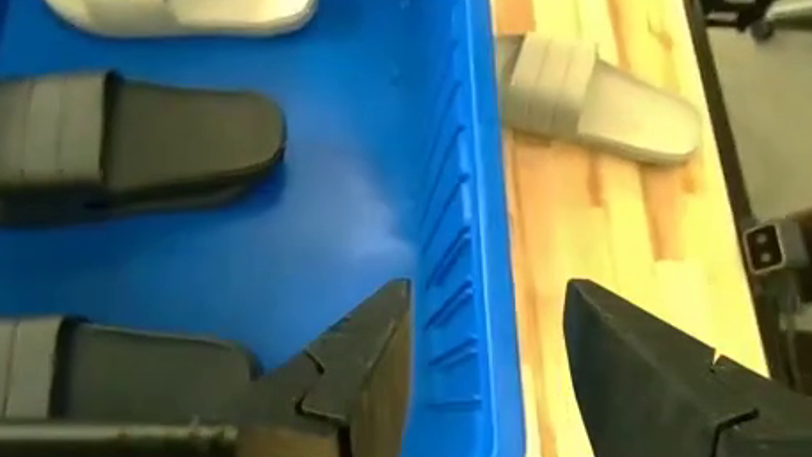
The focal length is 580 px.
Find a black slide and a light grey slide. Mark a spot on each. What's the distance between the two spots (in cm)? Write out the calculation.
Black slide: pixel (63, 148), depth: about 39.2 cm
Light grey slide: pixel (573, 98), depth: about 52.8 cm
Difference in the image plane: about 38.4 cm
Depth difference = 52.8 - 39.2 = 13.6 cm
Total distance = sqrt(difference in the image plane^2 + depth difference^2) = sqrt(38.4^2 + 13.6^2) = 40.7 cm
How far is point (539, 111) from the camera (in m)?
0.540
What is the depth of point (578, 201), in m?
0.561
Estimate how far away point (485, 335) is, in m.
0.313
